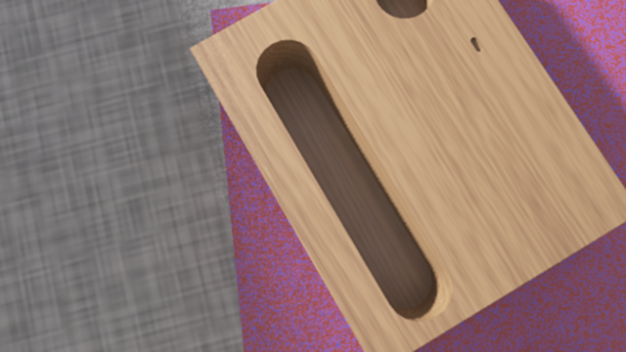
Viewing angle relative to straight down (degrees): 8
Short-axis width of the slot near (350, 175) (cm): 3.7
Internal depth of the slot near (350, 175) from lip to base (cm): 4.9
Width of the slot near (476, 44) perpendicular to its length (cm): 0.4
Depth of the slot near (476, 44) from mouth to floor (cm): 0.4
